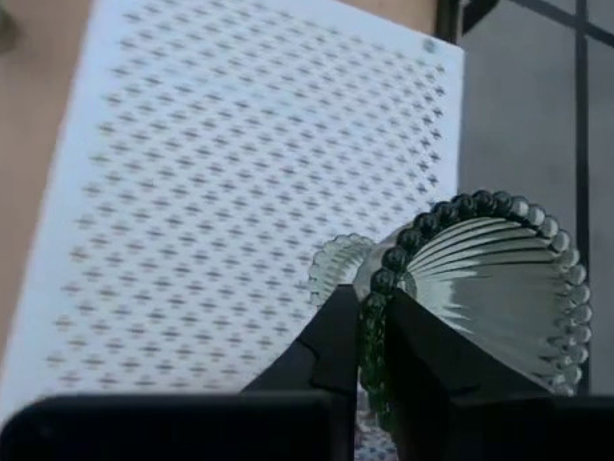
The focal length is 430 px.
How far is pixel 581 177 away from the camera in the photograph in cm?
165.4

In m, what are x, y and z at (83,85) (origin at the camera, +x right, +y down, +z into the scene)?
(-0.112, -0.072, 0.222)

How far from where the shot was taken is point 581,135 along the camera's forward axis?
5.545 ft

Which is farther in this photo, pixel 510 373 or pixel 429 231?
pixel 429 231

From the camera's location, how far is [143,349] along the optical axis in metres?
0.21

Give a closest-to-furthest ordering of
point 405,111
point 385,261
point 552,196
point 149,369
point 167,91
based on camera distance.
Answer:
point 385,261, point 149,369, point 167,91, point 405,111, point 552,196

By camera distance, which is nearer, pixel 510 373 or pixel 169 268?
pixel 510 373

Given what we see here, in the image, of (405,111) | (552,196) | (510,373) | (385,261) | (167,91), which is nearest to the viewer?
(510,373)

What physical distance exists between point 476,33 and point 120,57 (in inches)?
65.86

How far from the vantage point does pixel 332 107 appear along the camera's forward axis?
0.867 feet

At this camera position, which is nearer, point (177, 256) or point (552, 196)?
point (177, 256)

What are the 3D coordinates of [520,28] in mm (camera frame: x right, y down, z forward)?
(850, -804, 1666)

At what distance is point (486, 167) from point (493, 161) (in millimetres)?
39

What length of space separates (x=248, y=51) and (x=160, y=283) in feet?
0.46

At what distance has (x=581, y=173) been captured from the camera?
1658 mm

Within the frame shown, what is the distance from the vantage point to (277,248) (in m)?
0.24

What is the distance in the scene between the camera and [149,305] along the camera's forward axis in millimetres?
217

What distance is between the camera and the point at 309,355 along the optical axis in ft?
0.23

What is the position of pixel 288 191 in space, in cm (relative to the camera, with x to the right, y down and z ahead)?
(-1.0, -2.2, 24.8)

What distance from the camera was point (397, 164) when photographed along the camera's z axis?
272 millimetres

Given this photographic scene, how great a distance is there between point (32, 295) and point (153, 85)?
11.9 cm

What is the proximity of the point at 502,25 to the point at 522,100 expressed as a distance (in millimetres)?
307

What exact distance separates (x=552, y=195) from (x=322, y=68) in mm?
1614
